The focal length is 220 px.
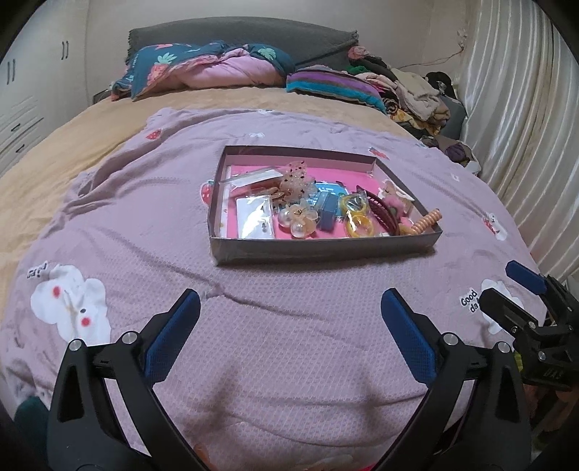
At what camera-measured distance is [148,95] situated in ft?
2.98

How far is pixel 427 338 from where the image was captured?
0.07 metres

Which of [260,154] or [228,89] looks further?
[228,89]

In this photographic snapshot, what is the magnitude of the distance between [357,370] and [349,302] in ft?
0.23

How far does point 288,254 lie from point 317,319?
6.9 centimetres

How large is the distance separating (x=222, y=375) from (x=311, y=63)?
2180 millimetres

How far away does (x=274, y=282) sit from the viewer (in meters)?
0.22

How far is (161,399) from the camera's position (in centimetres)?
11.9

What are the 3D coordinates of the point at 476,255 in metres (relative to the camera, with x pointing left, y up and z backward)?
(-0.330, -0.044, -0.289)

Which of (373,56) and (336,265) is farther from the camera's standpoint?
(373,56)

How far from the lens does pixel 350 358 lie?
6.73 inches

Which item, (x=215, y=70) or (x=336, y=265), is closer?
(x=336, y=265)

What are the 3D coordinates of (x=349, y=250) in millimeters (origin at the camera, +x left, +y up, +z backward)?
(-65, -21, -238)

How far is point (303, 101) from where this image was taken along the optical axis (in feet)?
2.97

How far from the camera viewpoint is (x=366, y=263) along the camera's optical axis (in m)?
0.26

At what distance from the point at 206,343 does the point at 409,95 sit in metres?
2.00

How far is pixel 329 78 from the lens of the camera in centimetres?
103.5

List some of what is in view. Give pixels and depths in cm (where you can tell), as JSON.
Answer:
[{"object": "purple bedspread", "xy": [127, 225], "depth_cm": 24.0}, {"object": "blue box", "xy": [328, 210], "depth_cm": 26.4}, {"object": "shallow grey box", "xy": [326, 250], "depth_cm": 22.7}, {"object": "dark red headband", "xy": [382, 214], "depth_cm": 30.1}, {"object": "bag", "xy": [356, 216], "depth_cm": 28.6}, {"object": "peach coil hair tie", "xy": [425, 223]}]
